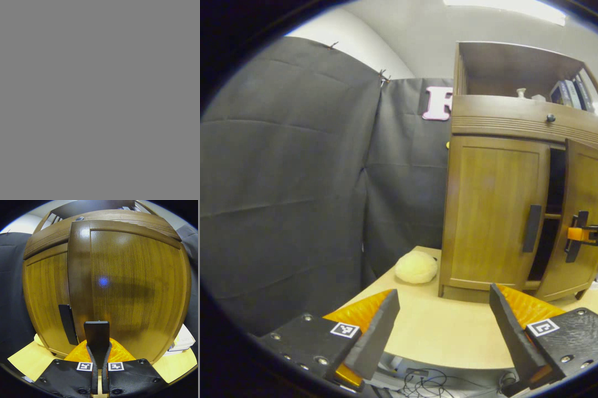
From where the picture was taken, the brown wooden shoe cabinet at (525, 119) is about 370 mm away.
The pale table at (442, 332) appears at a camera distance of 422 mm.
From the camera's viewpoint, the farther of the pale fluffy ball at (416, 266) and the surface at (449, 192) is the pale fluffy ball at (416, 266).
